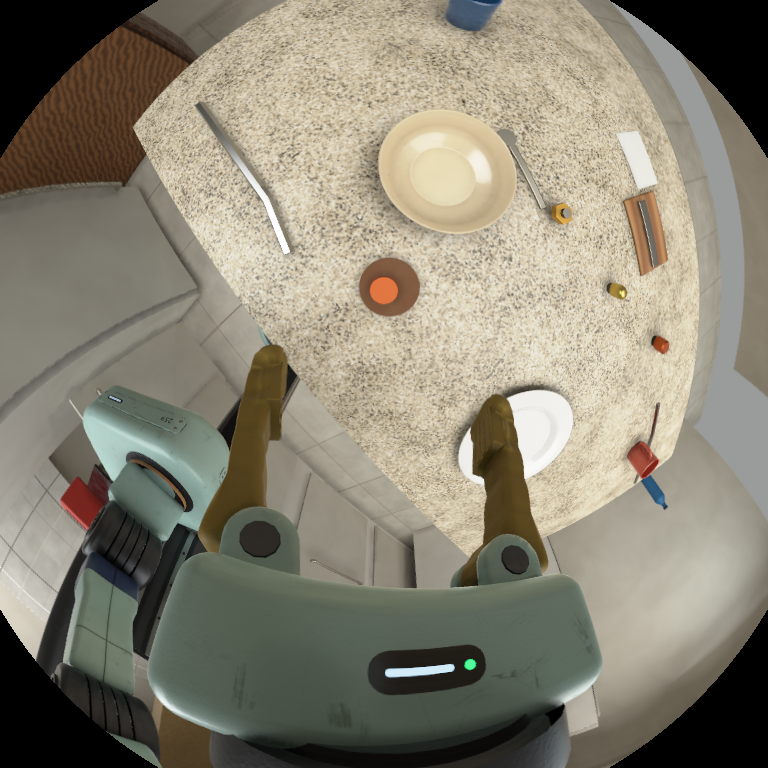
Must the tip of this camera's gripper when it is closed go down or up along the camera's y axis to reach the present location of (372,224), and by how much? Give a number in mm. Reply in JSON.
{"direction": "up", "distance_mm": 231}

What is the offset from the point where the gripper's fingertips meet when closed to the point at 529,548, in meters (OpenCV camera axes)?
(0.040, 0.042, -0.077)

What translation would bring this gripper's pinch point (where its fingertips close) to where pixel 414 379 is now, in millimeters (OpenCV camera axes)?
(52, -12, 326)

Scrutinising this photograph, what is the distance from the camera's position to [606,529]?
5.072 ft

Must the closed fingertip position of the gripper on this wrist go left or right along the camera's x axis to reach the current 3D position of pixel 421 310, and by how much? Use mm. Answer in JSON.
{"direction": "right", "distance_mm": 57}

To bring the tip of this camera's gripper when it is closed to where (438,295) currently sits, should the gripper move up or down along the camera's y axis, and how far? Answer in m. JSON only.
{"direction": "up", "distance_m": 0.139}

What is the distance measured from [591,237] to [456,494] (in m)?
0.646

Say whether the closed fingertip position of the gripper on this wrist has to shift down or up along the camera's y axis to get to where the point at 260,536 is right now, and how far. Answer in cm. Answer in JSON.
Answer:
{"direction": "down", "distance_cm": 2.9}

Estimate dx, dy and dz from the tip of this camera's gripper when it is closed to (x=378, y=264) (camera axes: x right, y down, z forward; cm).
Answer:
(-0.9, -17.6, 22.4)

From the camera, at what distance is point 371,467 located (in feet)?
5.526

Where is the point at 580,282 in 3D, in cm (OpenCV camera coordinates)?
(34.7, -17.9, 36.1)

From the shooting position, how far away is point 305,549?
3.901 ft

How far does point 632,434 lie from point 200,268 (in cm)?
188.2

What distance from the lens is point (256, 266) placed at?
1.181 ft

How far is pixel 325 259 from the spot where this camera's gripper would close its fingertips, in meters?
0.305

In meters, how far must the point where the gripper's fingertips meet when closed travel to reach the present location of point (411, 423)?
0.385

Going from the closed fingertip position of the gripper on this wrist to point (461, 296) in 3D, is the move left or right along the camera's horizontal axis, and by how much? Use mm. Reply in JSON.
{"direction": "right", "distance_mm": 118}

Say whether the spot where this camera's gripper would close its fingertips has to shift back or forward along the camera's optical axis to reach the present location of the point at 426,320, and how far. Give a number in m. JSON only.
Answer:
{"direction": "forward", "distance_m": 0.273}

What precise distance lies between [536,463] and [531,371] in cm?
25.8

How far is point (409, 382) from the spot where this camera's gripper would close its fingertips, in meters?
0.332
